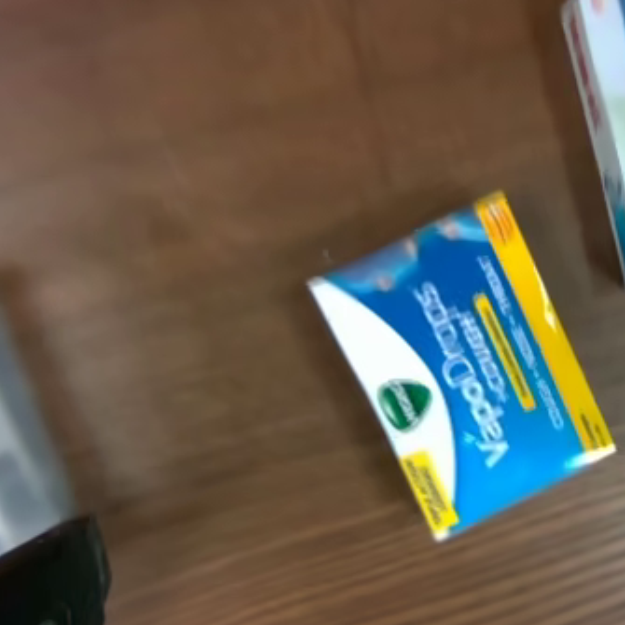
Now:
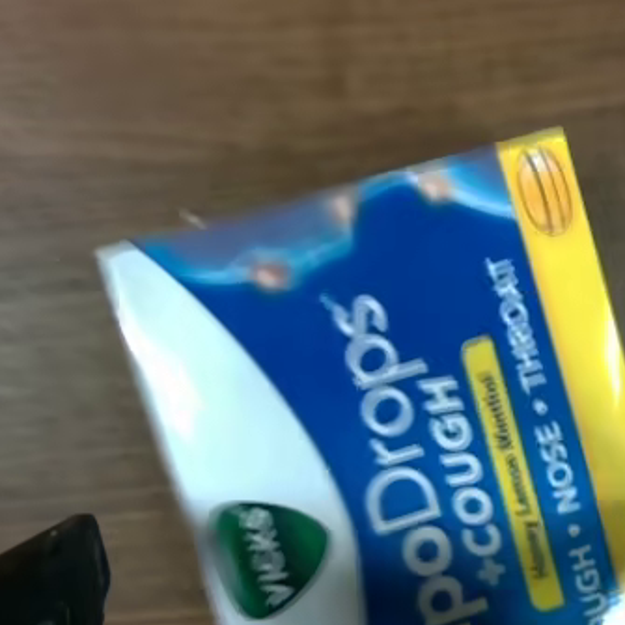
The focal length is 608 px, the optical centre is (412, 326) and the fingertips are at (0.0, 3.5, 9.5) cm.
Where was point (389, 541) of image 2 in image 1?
[456, 390]
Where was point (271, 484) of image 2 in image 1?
[400, 372]
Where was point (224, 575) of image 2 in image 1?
[388, 415]
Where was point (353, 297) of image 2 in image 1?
[421, 283]
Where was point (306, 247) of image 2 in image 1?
[398, 267]
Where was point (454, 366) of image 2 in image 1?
[471, 309]
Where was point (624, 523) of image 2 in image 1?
[558, 367]
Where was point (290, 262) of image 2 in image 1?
[392, 275]
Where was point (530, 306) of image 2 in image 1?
[500, 276]
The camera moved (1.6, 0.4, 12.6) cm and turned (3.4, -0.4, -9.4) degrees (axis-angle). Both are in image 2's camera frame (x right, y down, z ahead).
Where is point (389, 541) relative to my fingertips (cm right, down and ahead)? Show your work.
Match in image 1: (456, 390)
Lens distortion: small
With the camera's turn undone = (456, 390) rotated by (-3.4, 0.4, 9.4) degrees = (447, 433)
Shift in y = 433 - 541 = -108 px
Pixels from centre = 433 - 326 = 107 px
Depth = (focal length * move down - pixels from centre * move ahead) / shift = (608 * 0.4 - 107 * 12.6) / (-108) = (243.2 - 1348.2) / (-108) = -1105 / (-108) = 10.2 cm
Right of the camera = (x - centre x) * depth / focal length = (389 - 412) * 10.2 / 608 = -0.4 cm
Down from the camera = (y - centre y) * depth / focal length = (541 - 326) * 10.2 / 608 = 3.6 cm
From the fingertips = (right, down, depth) - fingertips = (-0.4, 3.6, 10.2) - (0.0, 3.5, 9.5) = (-0.4, 0.1, 0.7) cm
Between the fingers? maybe
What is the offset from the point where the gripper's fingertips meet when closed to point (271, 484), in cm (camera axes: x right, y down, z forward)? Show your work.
Match in image 1: (400, 372)
Lens distortion: small
With the camera's turn undone = (400, 372) rotated by (-3.4, 0.4, 9.4) degrees = (394, 406)
Shift in x = 394 - 271 = 123 px
Pixels from centre = 394 - 412 = -18 px
Depth = (focal length * move right - pixels from centre * move ahead) / shift = (608 * 1.6 - (-18) * 12.6) / 123 = (972.8 - (-226.8)) / 123 = 1199.6 / 123 = 9.8 cm
Right of the camera = (x - centre x) * depth / focal length = (271 - 412) * 9.8 / 608 = -2.3 cm
Down from the camera = (y - centre y) * depth / focal length = (484 - 326) * 9.8 / 608 = 2.5 cm
From the fingertips = (right, down, depth) - fingertips = (-2.3, 2.5, 9.8) - (0.0, 3.5, 9.5) = (-2.3, -1.0, 0.3) cm
Between the fingers? maybe
